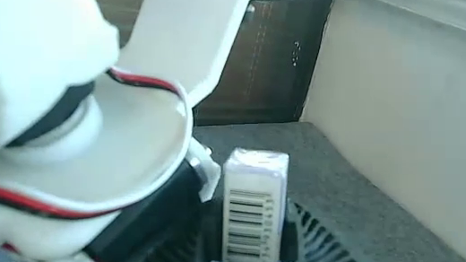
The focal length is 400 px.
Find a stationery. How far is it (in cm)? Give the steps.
Position in the image: (254, 225)
Endpoints: (222, 246), (279, 250)
Span in the image = sqrt((279 - 222)**2 + (250 - 246)**2) = 57 px
Real span ~ 1.6 cm
Depth = focal length * real span / span in the image = 400 * 1.6 / 57 = 11.2 cm
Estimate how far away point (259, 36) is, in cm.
66.6
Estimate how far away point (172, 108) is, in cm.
11.8
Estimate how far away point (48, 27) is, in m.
0.083
